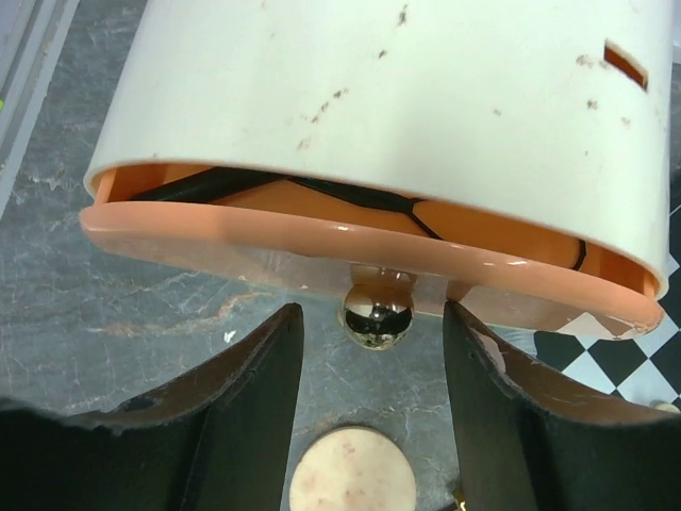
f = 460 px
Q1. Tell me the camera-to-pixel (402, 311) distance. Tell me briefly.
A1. It's about 13.5 centimetres away.

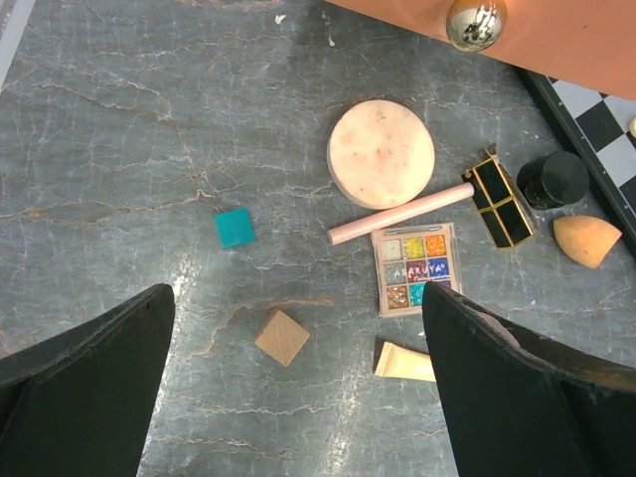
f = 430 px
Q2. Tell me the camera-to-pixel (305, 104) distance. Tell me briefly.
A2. It's about 35.6 centimetres away.

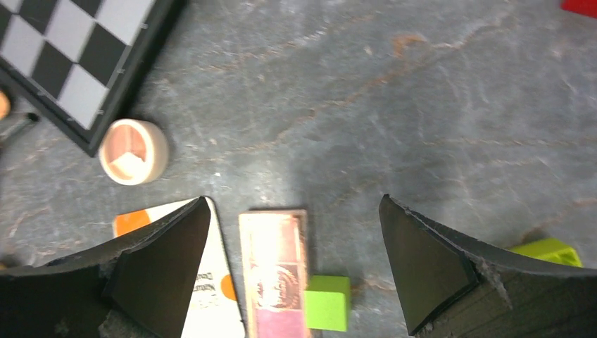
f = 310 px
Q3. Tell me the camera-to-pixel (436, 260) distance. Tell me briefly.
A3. It's about 8.9 centimetres away.

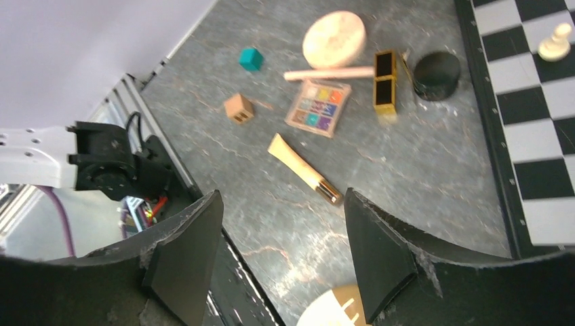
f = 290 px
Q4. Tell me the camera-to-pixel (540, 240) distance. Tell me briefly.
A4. It's about 23.9 centimetres away.

